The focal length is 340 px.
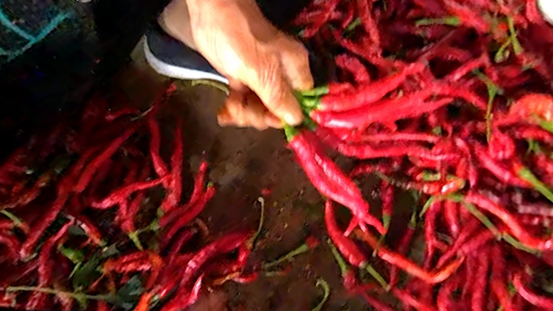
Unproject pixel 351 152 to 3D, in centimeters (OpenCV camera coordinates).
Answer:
(6.5, -0.3, 29.2)

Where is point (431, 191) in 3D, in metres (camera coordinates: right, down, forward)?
(0.171, 0.039, 0.371)

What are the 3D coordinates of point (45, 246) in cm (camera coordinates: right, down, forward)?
(-25.3, 10.0, 36.7)

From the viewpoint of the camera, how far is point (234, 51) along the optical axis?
23.3 cm

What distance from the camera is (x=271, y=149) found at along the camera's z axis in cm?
42.8

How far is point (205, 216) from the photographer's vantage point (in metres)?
0.408

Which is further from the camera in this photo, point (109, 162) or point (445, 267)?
point (109, 162)

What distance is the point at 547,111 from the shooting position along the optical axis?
0.333m

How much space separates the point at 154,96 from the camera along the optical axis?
46.1cm

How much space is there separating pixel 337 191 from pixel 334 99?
73 millimetres

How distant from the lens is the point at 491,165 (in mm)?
349

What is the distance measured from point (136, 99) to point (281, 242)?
27.2 centimetres

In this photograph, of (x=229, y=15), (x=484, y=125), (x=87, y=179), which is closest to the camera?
(x=229, y=15)

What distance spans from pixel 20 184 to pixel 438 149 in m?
0.467

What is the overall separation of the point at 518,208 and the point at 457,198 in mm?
54

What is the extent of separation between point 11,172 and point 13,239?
7.5 cm

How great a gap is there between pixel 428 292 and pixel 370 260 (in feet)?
0.218

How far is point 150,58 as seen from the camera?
0.419 metres

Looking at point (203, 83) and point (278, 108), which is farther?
point (203, 83)

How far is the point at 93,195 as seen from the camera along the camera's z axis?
38.3 centimetres

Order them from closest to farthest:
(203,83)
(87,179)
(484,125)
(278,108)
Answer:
(278,108) < (484,125) < (87,179) < (203,83)

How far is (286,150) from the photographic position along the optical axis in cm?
42.6
